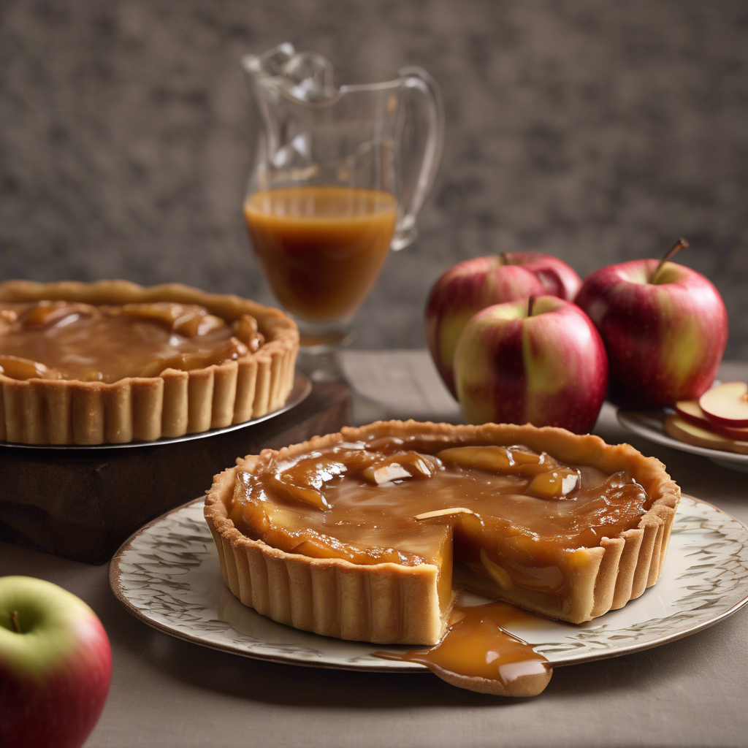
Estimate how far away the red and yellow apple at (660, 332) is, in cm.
145.1
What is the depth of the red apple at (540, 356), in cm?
142.4
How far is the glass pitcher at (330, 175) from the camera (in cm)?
154.3
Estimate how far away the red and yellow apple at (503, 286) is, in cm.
149.8
